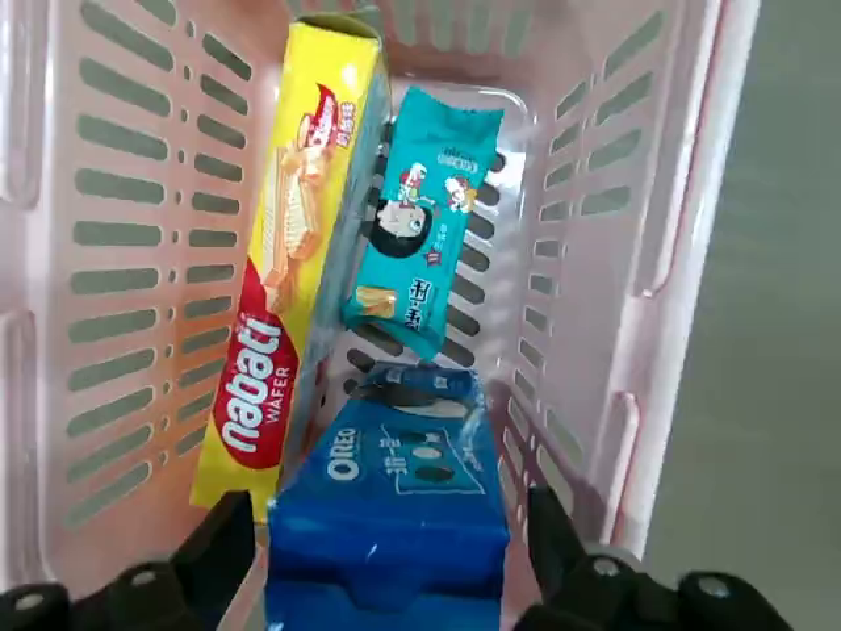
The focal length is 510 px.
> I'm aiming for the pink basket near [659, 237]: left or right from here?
right
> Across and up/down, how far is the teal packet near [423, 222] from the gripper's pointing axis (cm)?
0.9 centimeters to the right / 8.9 centimeters up
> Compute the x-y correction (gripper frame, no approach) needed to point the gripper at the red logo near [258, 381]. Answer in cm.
5.5 centimeters to the left / 2.5 centimeters up
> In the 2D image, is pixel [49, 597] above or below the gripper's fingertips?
below
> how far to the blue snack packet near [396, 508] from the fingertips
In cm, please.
3.0 centimeters
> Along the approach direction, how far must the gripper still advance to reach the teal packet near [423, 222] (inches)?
4.0 inches
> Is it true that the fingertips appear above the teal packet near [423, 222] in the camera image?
no
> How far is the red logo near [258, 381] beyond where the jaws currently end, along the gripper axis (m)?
0.045 meters
